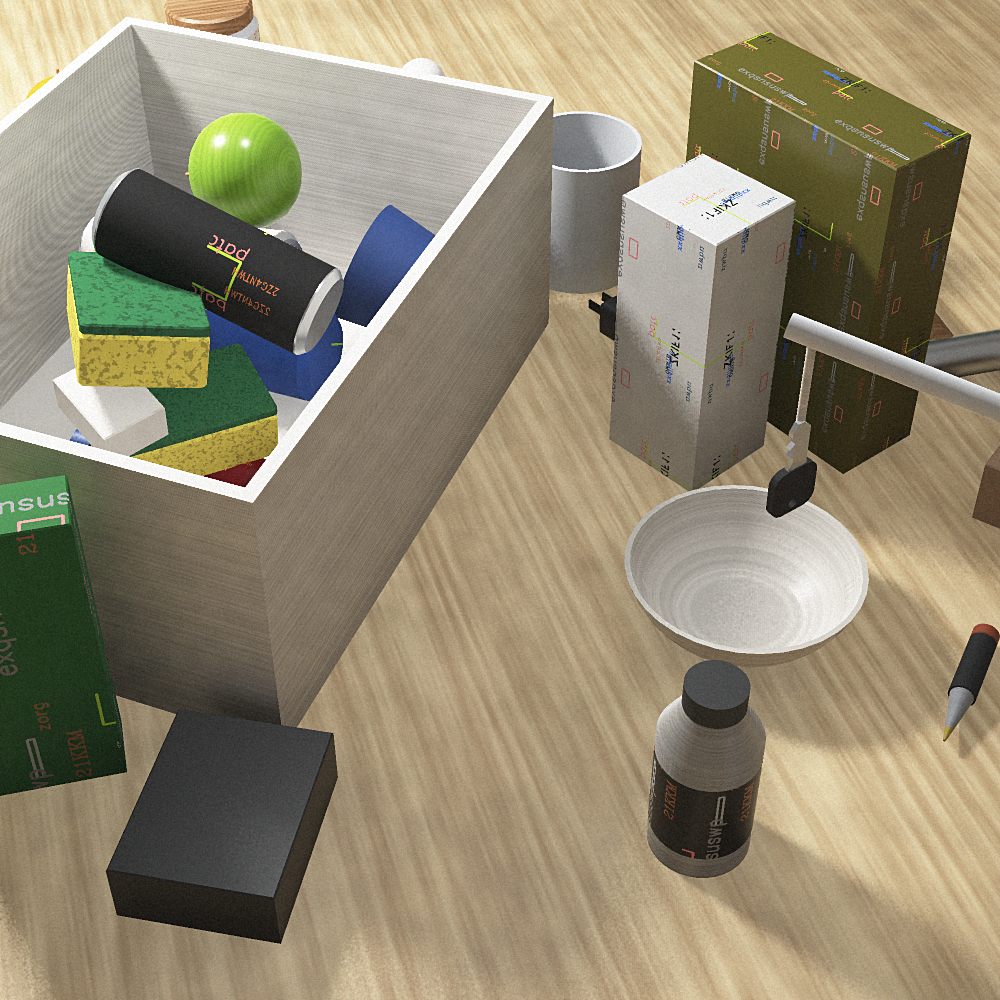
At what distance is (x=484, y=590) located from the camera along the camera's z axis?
97.1cm

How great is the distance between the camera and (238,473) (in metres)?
0.976

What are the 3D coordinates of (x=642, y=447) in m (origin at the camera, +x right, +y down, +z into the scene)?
(0.087, -0.032, 1.048)

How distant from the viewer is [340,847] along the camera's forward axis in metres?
0.838

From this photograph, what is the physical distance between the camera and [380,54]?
145.3 centimetres

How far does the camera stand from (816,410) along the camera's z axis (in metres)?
1.040

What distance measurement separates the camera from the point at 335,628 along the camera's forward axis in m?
0.914

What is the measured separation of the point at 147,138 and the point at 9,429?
42.6 centimetres

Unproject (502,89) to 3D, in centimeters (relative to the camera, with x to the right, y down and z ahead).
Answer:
(0.2, -25.4, 105.8)

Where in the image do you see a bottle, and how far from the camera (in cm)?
[706, 773], 77.4 cm

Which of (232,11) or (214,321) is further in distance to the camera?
(232,11)

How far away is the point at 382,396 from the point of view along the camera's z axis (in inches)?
35.26

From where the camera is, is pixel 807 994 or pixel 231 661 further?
pixel 231 661

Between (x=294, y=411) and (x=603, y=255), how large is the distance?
0.245 metres

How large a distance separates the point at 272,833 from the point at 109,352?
0.268 metres

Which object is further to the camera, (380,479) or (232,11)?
(232,11)

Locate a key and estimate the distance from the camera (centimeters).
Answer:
(794, 476), 55.7 centimeters

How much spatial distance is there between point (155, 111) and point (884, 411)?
0.527 m

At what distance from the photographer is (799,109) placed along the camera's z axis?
0.952 m
